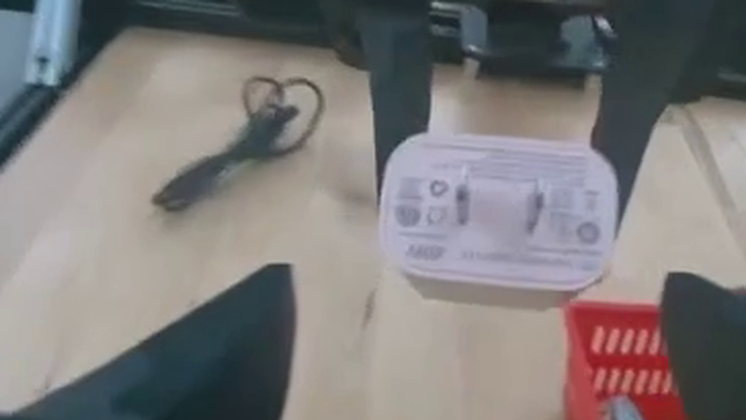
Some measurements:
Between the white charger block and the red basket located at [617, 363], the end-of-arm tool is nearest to the white charger block.
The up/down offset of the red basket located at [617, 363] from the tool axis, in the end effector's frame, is 5.0 inches down.
